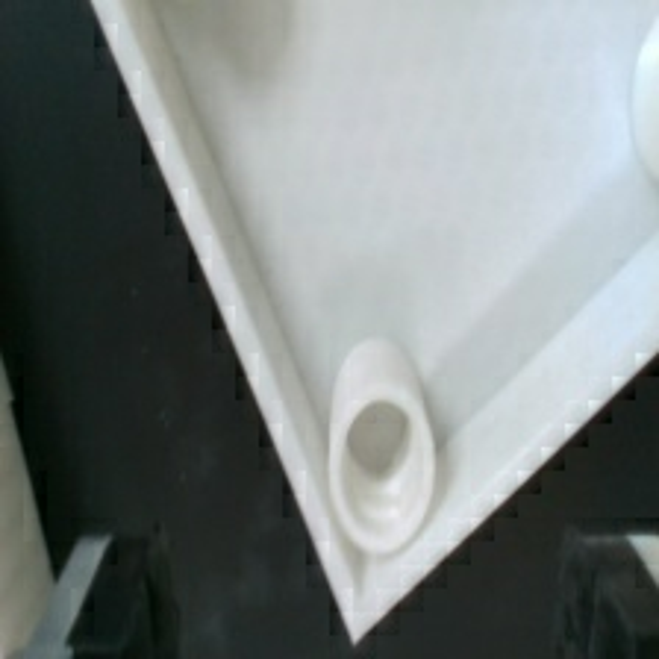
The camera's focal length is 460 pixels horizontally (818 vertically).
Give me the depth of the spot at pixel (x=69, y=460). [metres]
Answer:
0.177
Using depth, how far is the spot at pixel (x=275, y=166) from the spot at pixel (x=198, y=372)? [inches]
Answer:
2.1
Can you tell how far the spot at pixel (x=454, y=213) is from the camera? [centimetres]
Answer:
15.8
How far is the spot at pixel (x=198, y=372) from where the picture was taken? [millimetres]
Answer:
171
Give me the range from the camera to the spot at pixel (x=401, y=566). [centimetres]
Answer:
14.8
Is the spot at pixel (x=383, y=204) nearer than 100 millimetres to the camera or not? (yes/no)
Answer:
No
